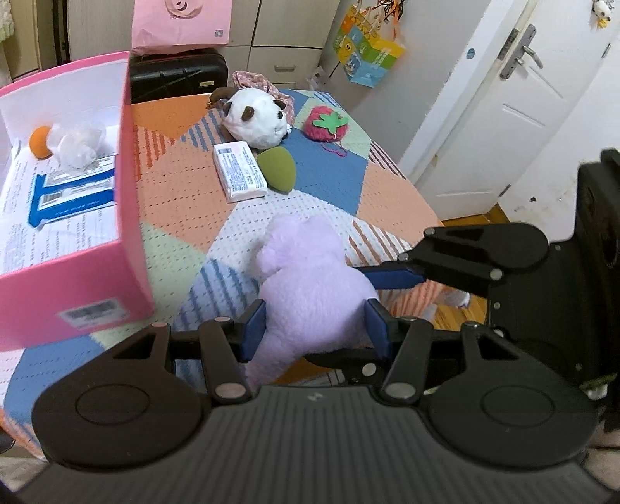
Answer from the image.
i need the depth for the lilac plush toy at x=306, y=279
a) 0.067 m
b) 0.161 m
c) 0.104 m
b
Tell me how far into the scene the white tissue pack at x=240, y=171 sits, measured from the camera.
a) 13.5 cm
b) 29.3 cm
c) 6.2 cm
b
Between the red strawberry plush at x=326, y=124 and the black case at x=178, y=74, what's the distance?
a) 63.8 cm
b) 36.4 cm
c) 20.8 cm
a
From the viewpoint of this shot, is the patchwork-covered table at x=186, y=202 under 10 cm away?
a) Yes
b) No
b
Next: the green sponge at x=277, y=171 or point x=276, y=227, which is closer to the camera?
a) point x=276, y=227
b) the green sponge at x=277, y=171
a
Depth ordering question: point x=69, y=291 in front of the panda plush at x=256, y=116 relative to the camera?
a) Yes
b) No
a
